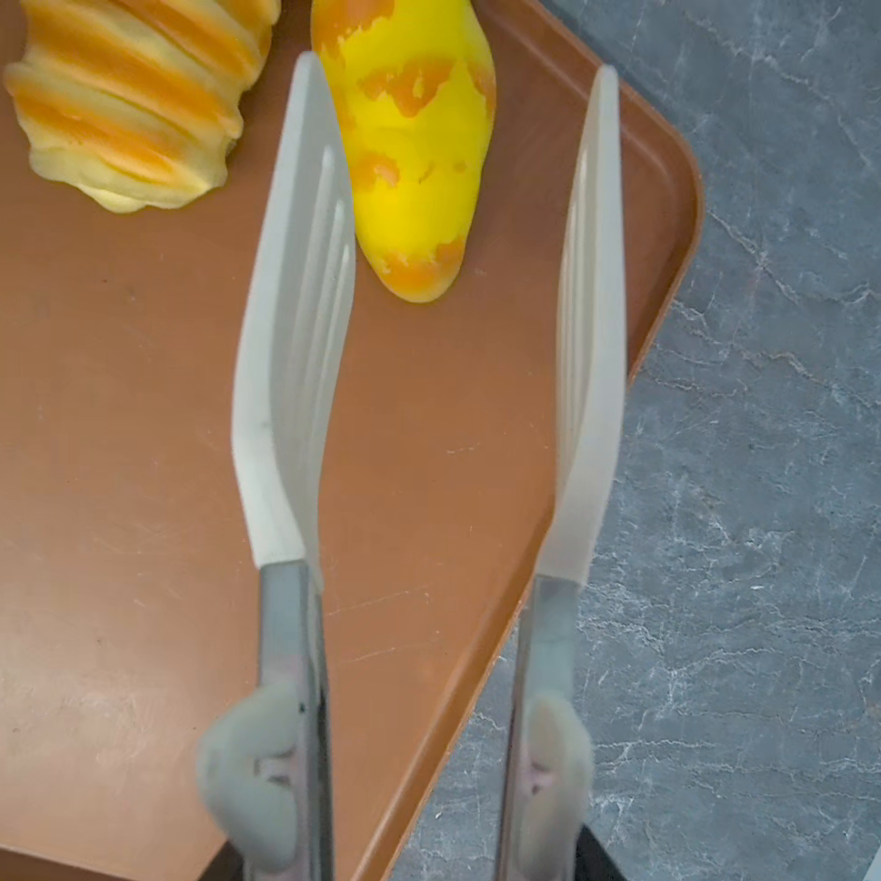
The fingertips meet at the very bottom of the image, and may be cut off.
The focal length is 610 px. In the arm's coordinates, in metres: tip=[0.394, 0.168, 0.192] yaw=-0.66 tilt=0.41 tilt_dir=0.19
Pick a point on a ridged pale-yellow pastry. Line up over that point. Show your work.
Ridged pale-yellow pastry: pixel (128, 81)
Spot straight below the gripper: (405, 872)
Gap right in the image ≈ -0.047 m
Gap up in the image ≈ 0.156 m
Image right, in the arm's axes = (cos(yaw), sin(yaw)) = (cos(-0.66), sin(-0.66)) = (0.790, -0.613)
Image up, in the arm's axes = (-sin(yaw), cos(yaw)) = (0.613, 0.790)
Move = gap right × image right + gap up × image up = -0.047 × (0.790, -0.613) + 0.156 × (0.613, 0.790) = (0.058, 0.152) m
Target = tip + move = (0.394, 0.168) + (0.058, 0.152) = (0.452, 0.320) m
Length of the move = √(0.058² + 0.152²) = 0.163 m
Lined up to begin with (within 0.02 m)? 0.163 ≥ 0.02, so no
